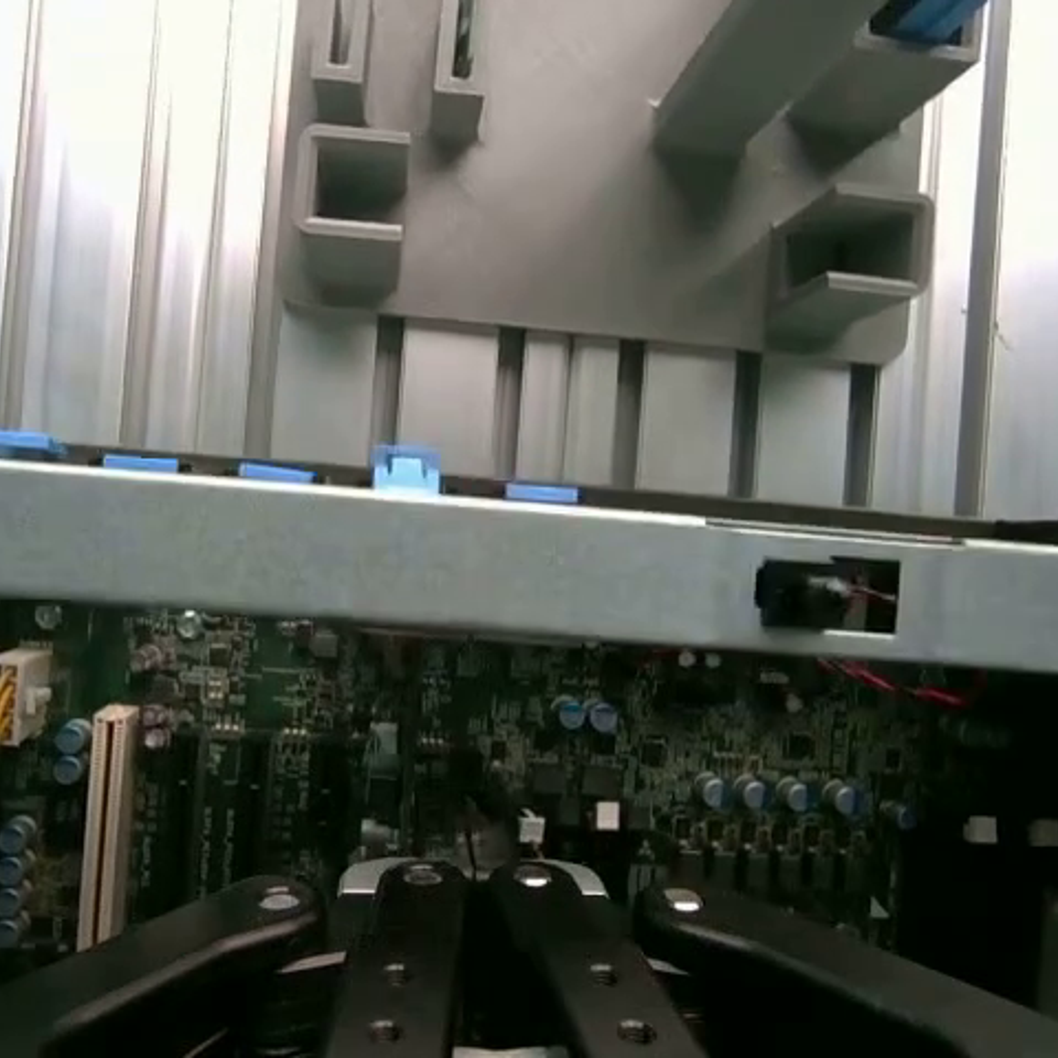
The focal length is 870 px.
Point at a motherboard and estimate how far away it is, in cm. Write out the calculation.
Location: (287, 748)
Edge pixels: (1, 781), (911, 812)
Size in pixels = √((911 − 1)² + (812 − 781)²) = 911 px
Physical size ≈ 27.3 cm
Depth = focal length × physical size / size in pixels = 870 × 27.3 / 911 = 26.1 cm
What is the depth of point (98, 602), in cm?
10.9
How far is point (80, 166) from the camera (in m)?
0.275
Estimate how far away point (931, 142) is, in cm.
29.4
